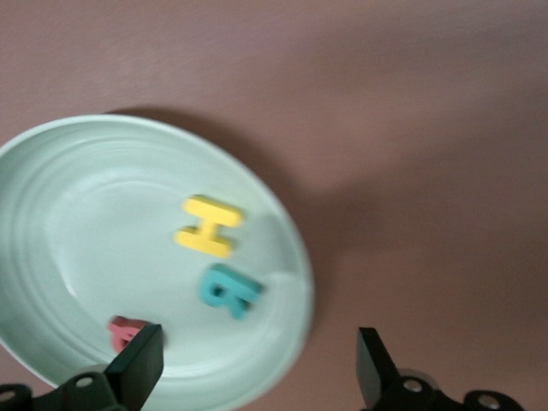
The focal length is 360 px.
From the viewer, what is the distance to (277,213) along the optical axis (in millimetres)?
177

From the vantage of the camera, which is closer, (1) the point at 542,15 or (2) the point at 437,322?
(1) the point at 542,15

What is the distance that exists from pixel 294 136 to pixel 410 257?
100 millimetres

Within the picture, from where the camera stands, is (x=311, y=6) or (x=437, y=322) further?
(x=437, y=322)

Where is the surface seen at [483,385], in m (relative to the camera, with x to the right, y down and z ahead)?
(0.147, 0.126, 0.242)

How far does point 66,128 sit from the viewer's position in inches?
7.00

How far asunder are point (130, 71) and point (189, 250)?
0.340 feet

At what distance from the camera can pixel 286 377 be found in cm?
25.1

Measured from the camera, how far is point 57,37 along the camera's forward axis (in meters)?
0.184

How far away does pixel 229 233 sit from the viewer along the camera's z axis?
209 mm

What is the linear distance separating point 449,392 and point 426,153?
175 mm

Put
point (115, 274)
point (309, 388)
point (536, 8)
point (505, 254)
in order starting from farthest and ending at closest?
point (309, 388), point (115, 274), point (505, 254), point (536, 8)

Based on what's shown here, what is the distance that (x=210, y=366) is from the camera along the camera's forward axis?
0.802 feet

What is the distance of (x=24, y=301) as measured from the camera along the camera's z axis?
0.753 ft

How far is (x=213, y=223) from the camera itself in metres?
0.200

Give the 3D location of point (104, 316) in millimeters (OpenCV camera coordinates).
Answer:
(-113, 74, 239)

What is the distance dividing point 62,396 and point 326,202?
0.148 metres

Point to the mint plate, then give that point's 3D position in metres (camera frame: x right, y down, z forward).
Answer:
(40,227), at (-0.142, 0.013, 0.219)
